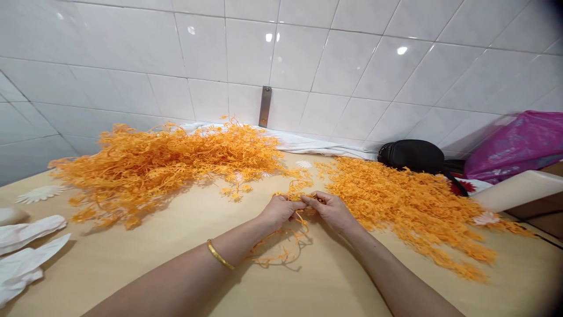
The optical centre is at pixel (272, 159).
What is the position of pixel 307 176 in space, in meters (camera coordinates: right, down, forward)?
(0.114, 0.073, 0.448)

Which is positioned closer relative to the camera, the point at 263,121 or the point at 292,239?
the point at 292,239

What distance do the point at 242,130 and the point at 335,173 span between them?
1.228ft

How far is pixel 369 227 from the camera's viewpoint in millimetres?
296

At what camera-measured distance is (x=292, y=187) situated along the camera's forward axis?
299mm

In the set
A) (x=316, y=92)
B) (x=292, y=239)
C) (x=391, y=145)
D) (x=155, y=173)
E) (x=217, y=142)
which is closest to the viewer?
(x=292, y=239)

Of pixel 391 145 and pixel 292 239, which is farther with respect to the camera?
pixel 391 145

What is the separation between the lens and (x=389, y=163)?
21.29 inches

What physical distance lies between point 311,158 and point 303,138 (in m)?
0.12

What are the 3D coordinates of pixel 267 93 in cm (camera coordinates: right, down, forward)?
(-1.7, -32.0, 50.8)

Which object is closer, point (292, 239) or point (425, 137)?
point (292, 239)

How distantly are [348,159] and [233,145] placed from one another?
46.1 centimetres

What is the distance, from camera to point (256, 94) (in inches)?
19.89

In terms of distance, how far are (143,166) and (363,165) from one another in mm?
666

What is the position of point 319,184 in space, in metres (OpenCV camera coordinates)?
(0.144, 0.103, 0.423)

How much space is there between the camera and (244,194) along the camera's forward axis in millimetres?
343

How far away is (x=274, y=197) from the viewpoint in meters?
0.28

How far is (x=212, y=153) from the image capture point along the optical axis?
1.389 ft

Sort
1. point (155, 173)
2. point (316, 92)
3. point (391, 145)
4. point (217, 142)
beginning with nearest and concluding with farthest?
point (155, 173), point (217, 142), point (316, 92), point (391, 145)

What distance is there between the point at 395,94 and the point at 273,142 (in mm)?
486

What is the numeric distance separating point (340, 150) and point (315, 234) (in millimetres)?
444

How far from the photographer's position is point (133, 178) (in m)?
0.29

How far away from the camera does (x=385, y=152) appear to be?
21.95 inches
